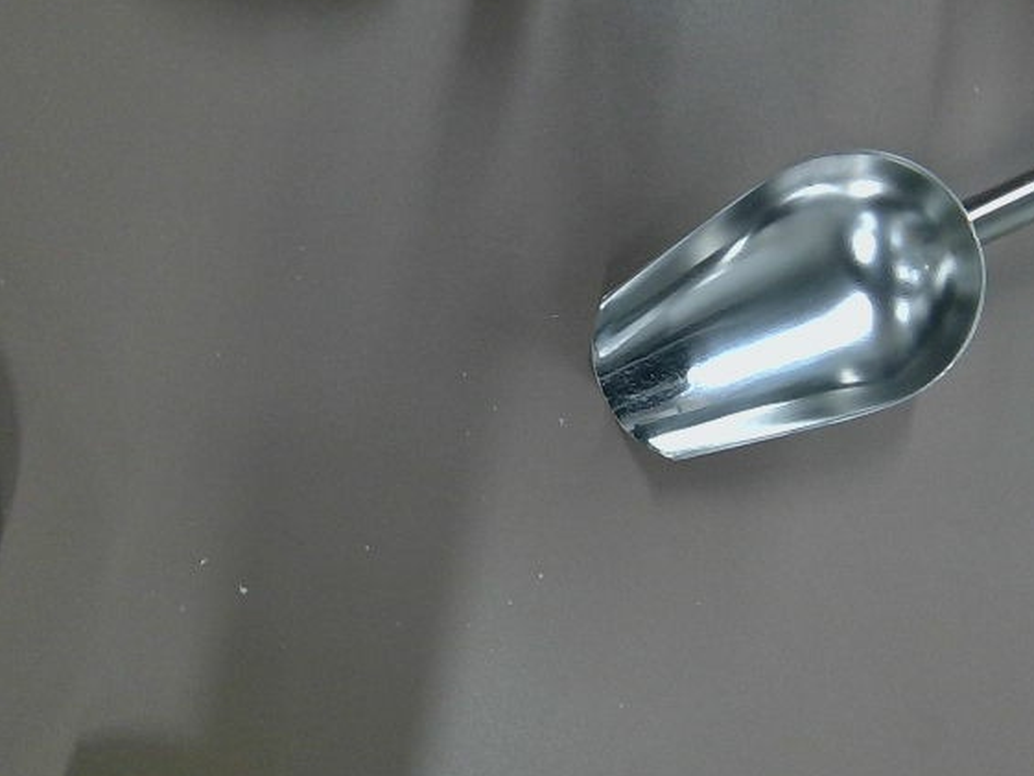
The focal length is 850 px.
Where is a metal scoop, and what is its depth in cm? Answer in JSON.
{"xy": [822, 297], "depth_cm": 32.9}
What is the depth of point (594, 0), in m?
0.35
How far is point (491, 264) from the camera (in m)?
0.35
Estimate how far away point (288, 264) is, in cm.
34.5
